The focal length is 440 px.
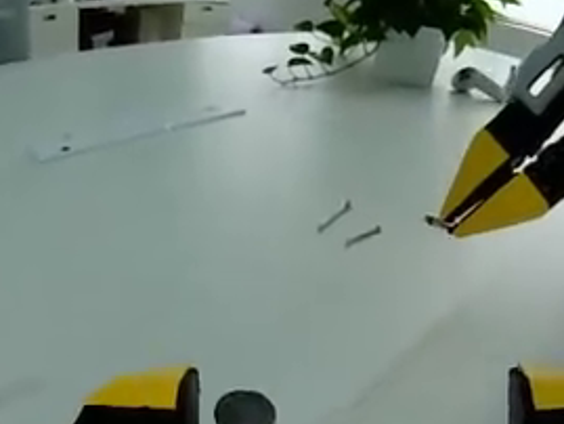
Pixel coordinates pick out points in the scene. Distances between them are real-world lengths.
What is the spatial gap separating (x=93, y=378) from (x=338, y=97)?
596 millimetres

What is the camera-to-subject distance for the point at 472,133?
61.2cm

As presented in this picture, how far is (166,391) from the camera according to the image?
0.094 metres

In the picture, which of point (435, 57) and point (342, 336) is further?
point (435, 57)

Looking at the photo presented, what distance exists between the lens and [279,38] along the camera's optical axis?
1244 mm

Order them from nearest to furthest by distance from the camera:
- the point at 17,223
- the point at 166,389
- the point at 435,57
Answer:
the point at 166,389
the point at 17,223
the point at 435,57

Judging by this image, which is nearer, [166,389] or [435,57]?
[166,389]

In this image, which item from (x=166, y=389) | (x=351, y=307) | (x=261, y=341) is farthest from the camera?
(x=351, y=307)

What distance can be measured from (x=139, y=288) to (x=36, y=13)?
8.890 ft

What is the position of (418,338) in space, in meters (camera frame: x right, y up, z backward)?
(0.079, -0.076, -0.248)

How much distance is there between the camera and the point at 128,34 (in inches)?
131.57

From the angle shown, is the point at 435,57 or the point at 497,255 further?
the point at 435,57

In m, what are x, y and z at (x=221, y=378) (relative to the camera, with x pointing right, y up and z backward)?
(-0.033, -0.085, -0.216)

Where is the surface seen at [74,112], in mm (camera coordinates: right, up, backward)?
(-288, 129, -551)

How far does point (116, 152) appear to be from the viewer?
1.479ft

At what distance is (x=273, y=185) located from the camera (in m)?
0.408

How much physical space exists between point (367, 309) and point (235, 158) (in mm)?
242

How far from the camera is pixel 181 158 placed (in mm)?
446

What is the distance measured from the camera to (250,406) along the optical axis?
0.133 m

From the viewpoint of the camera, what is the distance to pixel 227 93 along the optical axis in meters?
0.672

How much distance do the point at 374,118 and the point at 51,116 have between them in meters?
0.457

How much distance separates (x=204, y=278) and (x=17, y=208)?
0.615ft

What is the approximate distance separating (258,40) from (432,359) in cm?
109.9
